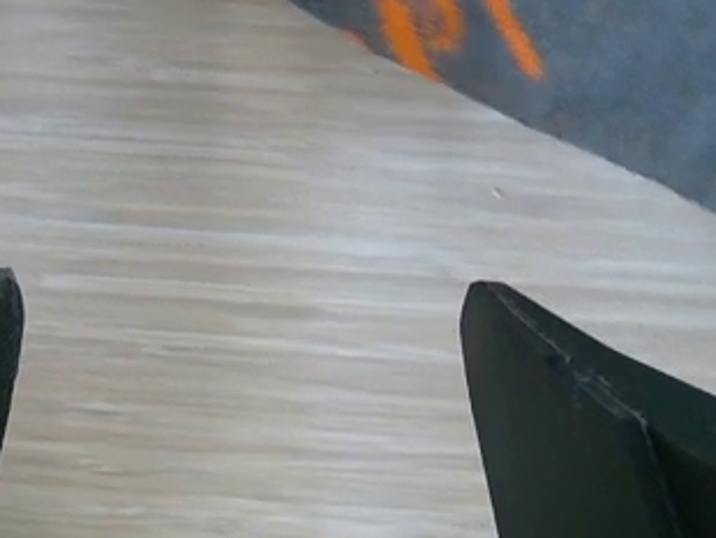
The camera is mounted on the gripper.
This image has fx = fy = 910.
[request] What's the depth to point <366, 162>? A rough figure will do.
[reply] 266 millimeters
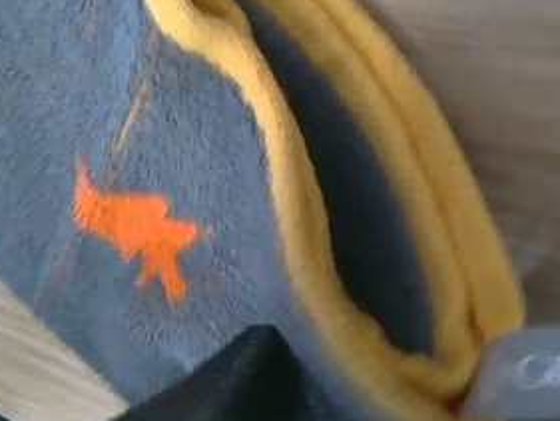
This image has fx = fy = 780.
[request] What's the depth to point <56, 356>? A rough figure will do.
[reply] 285 millimeters
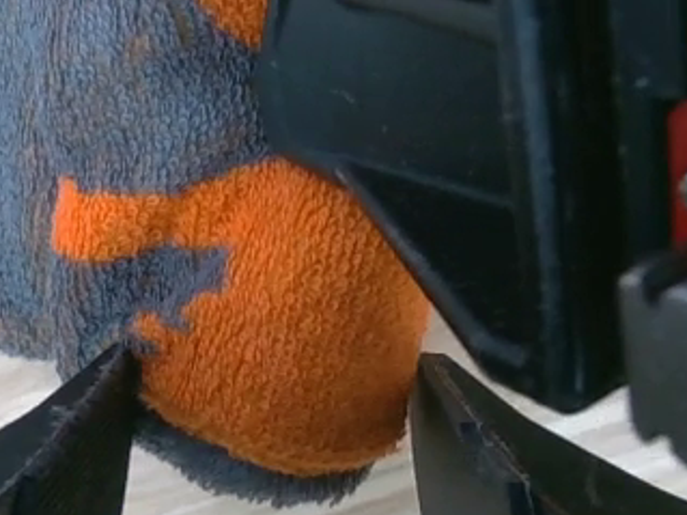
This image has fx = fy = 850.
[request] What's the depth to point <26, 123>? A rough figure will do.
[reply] 137 millimeters
